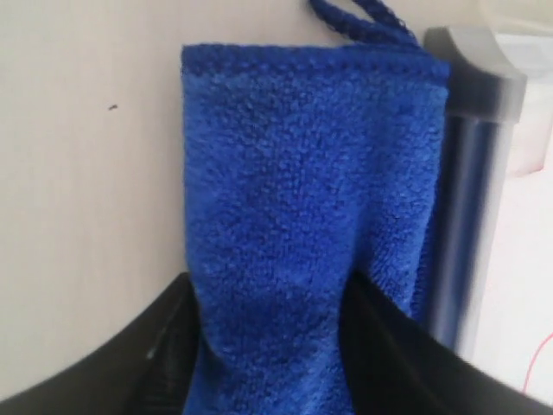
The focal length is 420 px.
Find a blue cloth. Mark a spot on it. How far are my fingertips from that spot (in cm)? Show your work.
Where the fingertips would meet: pixel (273, 303), depth ≈ 12.0 cm
Blue cloth: pixel (312, 143), depth ≈ 9.4 cm
Forward = object depth - fingertip depth = 9.4 - 12.0 = -2.6 cm
Right of the fingertips ≈ 0.9 cm
Down from the fingertips ≈ -4.2 cm
Total distance = √(forward² + right² + down²) = √((-2.6)² + 0.9² + (-4.2)²) = 5.0 cm
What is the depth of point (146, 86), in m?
0.113
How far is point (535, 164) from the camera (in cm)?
14.7
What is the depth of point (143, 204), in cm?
12.0
